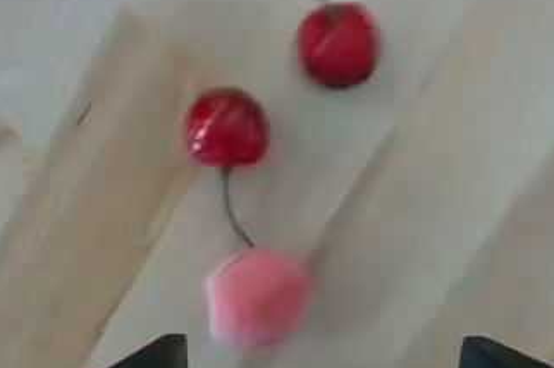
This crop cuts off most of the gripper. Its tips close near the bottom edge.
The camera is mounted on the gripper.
Would a 100 millimeters advance of the TCP along its approach vector fall short of the pink ball at pixel [257, 298]?
=> No
Operator question: is the pink ball at pixel [257, 298] on the right of the gripper?
=> No
